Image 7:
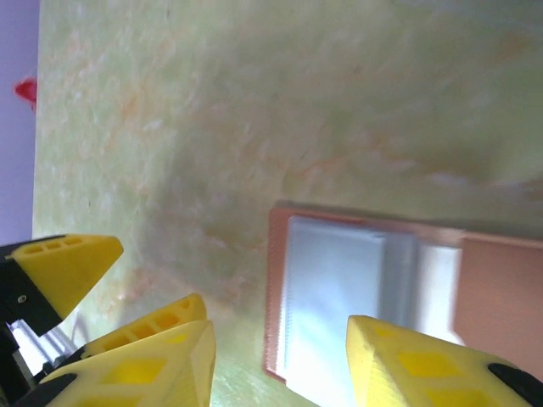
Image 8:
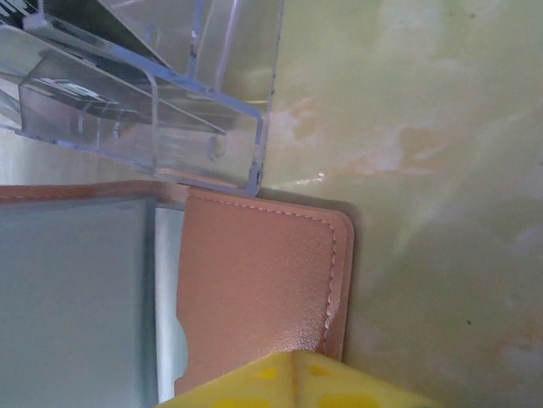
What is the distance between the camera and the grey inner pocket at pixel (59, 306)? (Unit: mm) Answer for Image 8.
108 millimetres
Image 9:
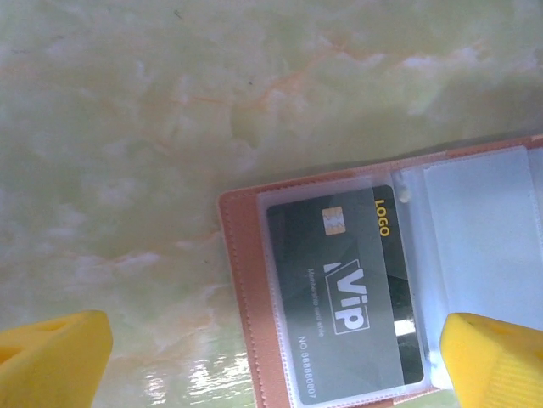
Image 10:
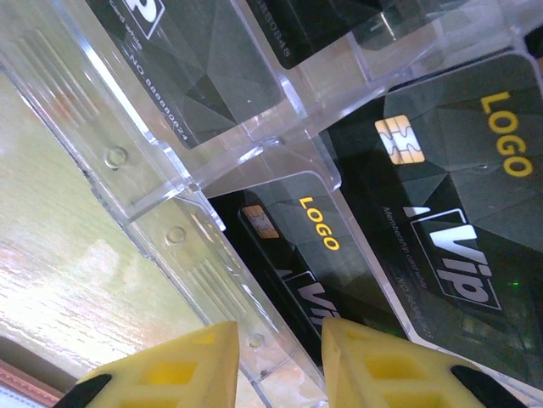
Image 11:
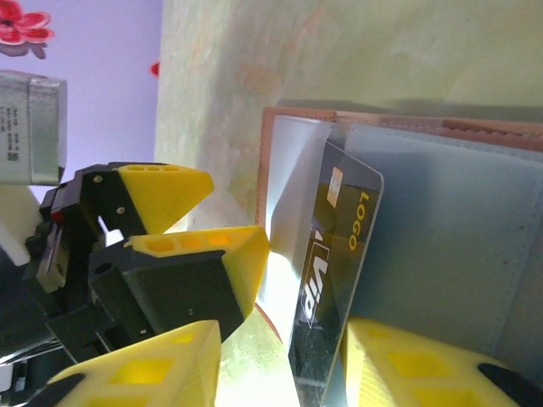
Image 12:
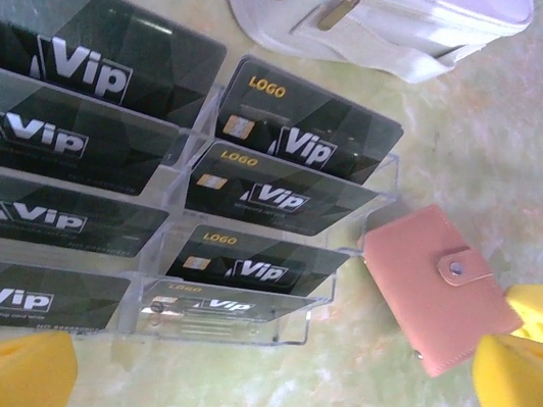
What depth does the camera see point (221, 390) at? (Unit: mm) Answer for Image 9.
145 millimetres
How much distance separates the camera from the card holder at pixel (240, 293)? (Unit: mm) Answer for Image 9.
145 millimetres
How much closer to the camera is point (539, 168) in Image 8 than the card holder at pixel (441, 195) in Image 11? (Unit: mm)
21 millimetres
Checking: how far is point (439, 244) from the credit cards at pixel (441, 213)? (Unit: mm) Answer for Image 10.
10 millimetres
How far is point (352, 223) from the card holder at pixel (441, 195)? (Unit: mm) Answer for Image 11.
23 millimetres
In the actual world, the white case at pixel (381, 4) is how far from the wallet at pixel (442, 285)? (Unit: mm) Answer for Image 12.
191 millimetres
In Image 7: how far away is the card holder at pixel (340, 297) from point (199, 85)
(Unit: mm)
179 millimetres
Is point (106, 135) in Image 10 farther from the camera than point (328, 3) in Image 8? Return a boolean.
True
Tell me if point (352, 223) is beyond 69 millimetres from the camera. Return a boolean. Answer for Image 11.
True
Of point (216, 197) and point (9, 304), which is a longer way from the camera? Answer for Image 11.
Point (216, 197)
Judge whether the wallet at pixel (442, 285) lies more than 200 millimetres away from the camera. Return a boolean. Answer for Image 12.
True
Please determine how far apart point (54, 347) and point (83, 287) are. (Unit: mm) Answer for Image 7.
299 millimetres
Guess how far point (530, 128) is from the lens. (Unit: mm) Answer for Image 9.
154 millimetres
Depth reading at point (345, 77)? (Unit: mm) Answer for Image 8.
86 millimetres
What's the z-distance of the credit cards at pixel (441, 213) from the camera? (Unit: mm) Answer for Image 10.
72 millimetres
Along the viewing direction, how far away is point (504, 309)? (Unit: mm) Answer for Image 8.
65 millimetres
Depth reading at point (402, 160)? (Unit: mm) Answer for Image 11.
93 millimetres
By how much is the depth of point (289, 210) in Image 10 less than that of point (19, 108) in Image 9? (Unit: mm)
58 millimetres
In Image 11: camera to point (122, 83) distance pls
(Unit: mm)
595 millimetres
